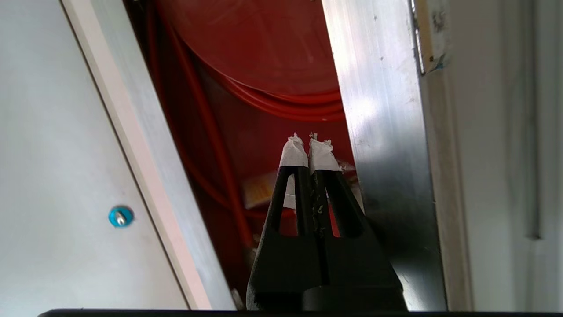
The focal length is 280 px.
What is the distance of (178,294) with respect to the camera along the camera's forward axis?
2.272ft

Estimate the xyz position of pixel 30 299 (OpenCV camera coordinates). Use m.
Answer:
(-0.554, 0.308, 0.627)

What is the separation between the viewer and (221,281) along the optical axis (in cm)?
46.4

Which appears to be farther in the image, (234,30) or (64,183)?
(64,183)

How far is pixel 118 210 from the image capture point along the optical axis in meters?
0.627

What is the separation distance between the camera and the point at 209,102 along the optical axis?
54.1 cm

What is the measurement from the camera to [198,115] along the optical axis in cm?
50.1

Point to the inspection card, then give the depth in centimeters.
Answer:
(260, 189), 54.8 centimeters

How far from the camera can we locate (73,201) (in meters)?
0.607

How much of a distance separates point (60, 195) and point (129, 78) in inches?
15.41

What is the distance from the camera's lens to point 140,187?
62.4cm

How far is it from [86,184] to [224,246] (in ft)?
1.090

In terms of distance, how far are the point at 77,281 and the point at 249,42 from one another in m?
0.645

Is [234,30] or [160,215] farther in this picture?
[160,215]

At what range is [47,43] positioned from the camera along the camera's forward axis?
21.41 inches

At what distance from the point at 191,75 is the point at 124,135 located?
0.234 metres

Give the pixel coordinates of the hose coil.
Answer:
(272, 57)

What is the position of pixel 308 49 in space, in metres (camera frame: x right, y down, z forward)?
(0.038, -0.160, 0.421)

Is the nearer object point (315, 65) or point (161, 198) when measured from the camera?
point (315, 65)
